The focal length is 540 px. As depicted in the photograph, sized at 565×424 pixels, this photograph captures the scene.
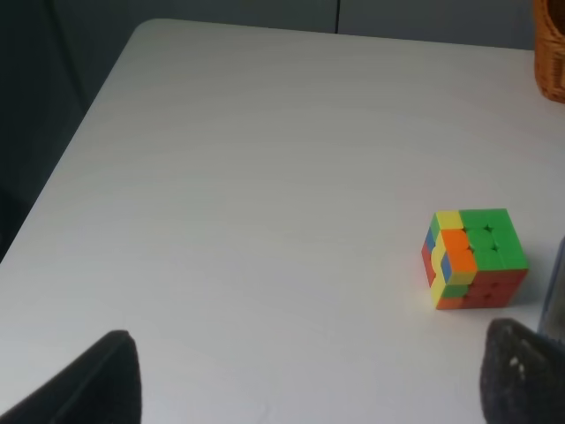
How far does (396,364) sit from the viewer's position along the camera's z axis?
38.7cm

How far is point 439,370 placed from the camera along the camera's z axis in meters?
0.39

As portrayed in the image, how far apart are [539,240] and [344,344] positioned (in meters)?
0.20

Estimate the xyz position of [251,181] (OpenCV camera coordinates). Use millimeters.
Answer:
(-28, -25, 496)

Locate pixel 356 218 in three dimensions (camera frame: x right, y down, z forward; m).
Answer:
(0.066, 0.009, 0.472)

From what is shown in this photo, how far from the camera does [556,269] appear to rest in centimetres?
43.6

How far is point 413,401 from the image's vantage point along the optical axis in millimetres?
370

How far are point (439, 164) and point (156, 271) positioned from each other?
28.1 cm

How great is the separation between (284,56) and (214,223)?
0.824 feet

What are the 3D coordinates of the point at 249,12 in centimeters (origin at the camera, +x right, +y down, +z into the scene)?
(-4.3, -26.0, 71.7)

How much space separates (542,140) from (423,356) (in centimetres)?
27.9

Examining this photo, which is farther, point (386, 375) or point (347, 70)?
point (347, 70)

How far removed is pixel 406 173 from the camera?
50.8 centimetres

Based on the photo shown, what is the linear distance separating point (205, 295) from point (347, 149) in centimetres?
20.7

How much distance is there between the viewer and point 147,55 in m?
0.61

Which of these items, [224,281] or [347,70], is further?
[347,70]

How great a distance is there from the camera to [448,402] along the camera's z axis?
371mm

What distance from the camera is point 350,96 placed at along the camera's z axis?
0.58 meters

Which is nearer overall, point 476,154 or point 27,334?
point 27,334

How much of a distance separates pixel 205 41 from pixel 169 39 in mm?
41

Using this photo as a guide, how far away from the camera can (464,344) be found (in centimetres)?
39.9
